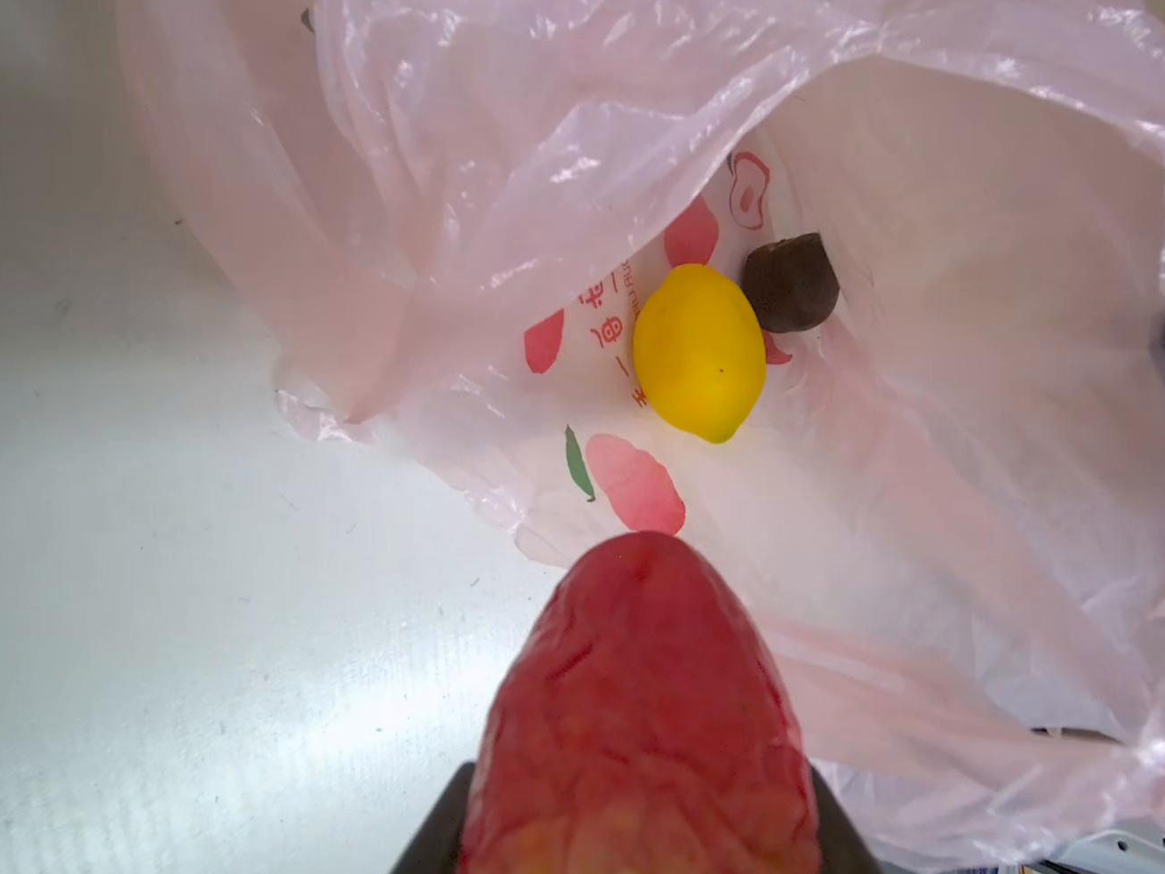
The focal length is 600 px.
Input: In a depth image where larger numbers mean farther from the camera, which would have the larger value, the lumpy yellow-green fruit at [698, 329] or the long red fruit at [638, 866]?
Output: the lumpy yellow-green fruit
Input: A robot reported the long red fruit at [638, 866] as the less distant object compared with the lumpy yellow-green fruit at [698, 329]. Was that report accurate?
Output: yes
